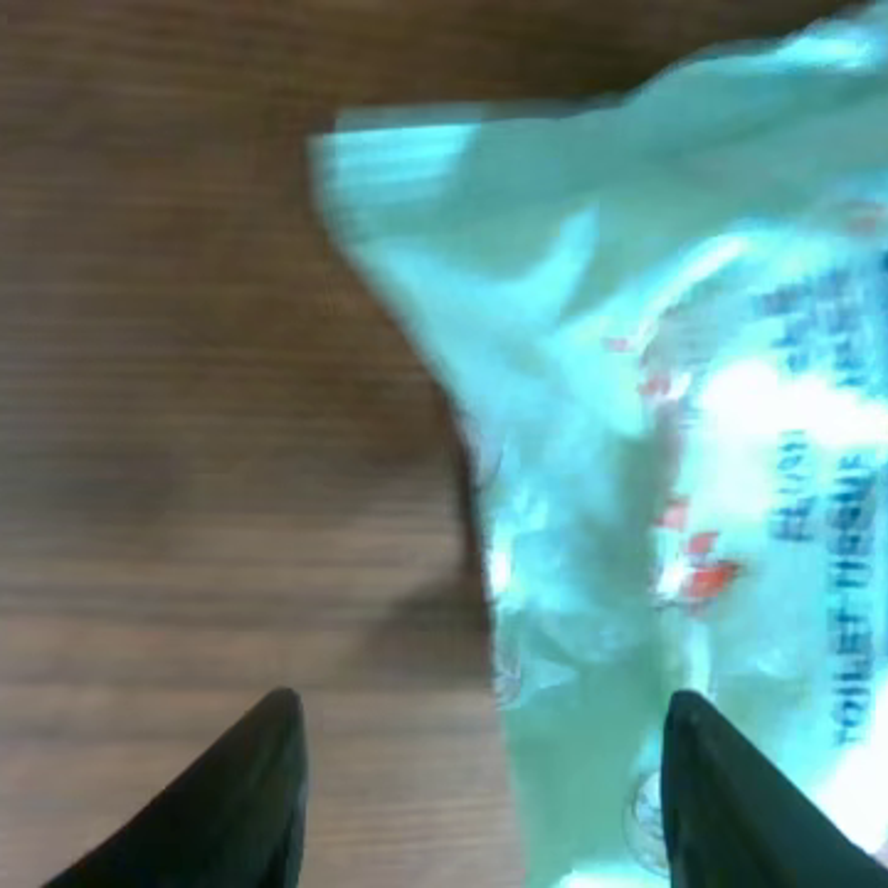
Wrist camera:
Give me the depth of the teal plastic packet. Round it.
Answer:
8 cm
Horizontal and vertical move so the jaws point at the teal plastic packet? Round it.
Answer:
right 2 cm and up 5 cm
